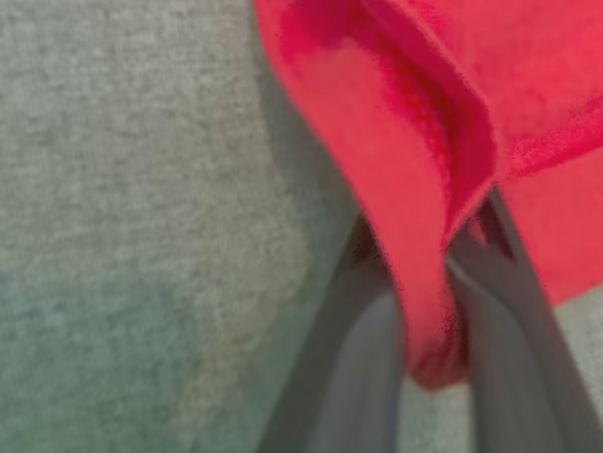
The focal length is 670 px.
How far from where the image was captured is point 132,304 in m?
0.092

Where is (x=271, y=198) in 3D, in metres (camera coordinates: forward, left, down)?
(0.095, 0.004, -0.004)

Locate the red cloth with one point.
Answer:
[427,202]

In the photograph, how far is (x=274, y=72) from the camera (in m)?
0.091

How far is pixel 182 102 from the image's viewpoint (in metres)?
0.091

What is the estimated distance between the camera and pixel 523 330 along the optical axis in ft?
0.232

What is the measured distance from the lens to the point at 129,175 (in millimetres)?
90

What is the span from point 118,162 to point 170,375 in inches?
1.14

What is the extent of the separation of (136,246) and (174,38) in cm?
2.8

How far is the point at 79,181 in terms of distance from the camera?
8.9 cm

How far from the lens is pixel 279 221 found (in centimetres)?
9.6

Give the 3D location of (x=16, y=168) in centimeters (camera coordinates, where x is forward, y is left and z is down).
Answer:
(8.7, 3.5, -0.7)

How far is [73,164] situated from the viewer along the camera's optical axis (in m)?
0.089
